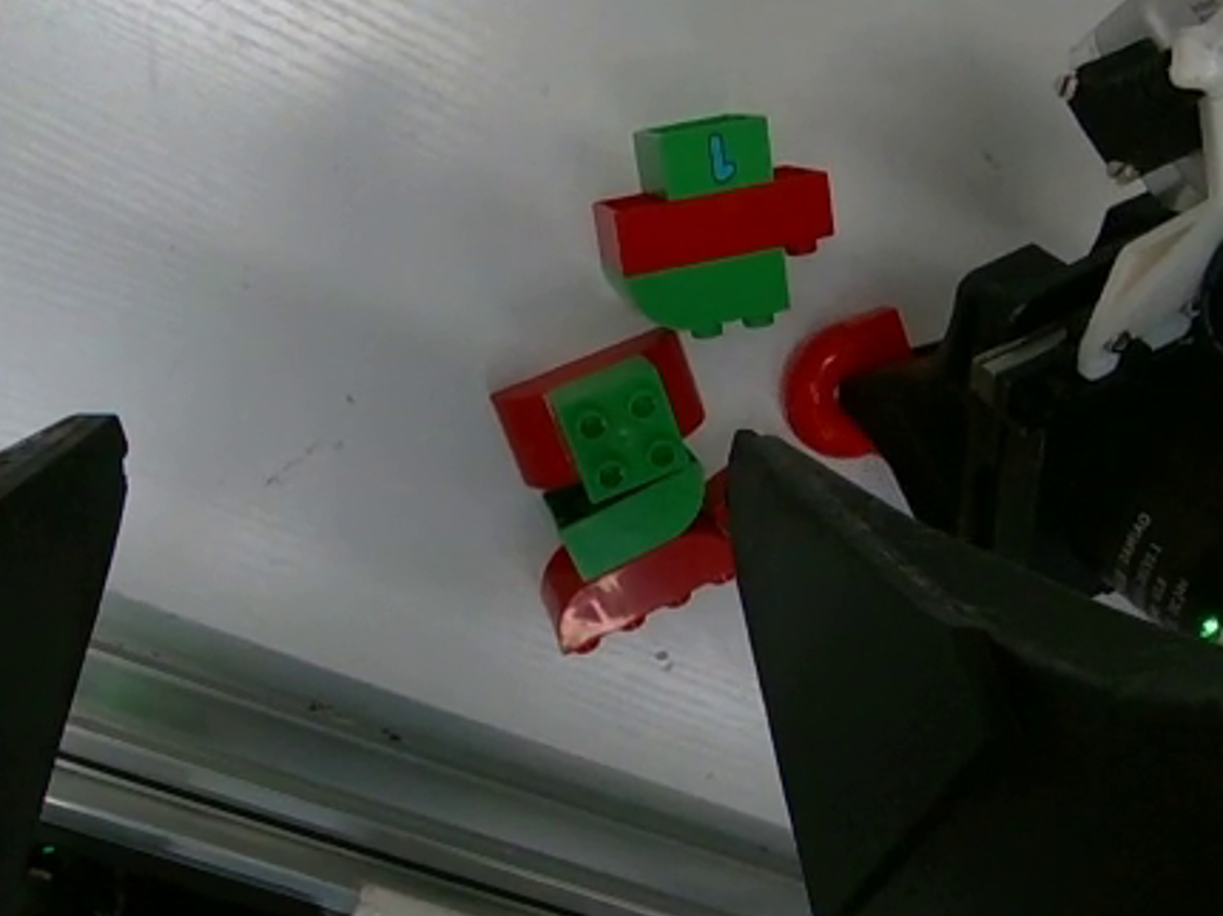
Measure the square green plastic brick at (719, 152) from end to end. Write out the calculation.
Real size ≈ 3.8 cm
Edge pixels: (638, 169), (769, 143)
Size in pixels = sqrt((769 - 638)^2 + (169 - 143)^2) = 134 px
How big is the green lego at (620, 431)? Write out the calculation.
Real size ≈ 3.5 cm
Edge pixels: (598, 374), (642, 485)
Size in pixels = sqrt((642 - 598)^2 + (485 - 374)^2) = 119 px
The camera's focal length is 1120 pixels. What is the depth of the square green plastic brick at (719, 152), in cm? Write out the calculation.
Depth = focal length * real size / size in pixels = 1120 * 3.8 / 134 = 31.8 cm
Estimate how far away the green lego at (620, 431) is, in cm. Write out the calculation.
Depth = focal length * real size / size in pixels = 1120 * 3.5 / 119 = 32.9 cm
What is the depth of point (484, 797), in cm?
39.2
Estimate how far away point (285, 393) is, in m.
0.350
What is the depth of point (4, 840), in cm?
11.3
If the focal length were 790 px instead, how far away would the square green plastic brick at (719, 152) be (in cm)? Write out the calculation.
Depth = focal length * real size / size in pixels = 790 * 3.8 / 134 = 22.4 cm
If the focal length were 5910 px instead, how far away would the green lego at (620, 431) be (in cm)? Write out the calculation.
Depth = focal length * real size / size in pixels = 5910 * 3.5 / 119 = 173.8 cm
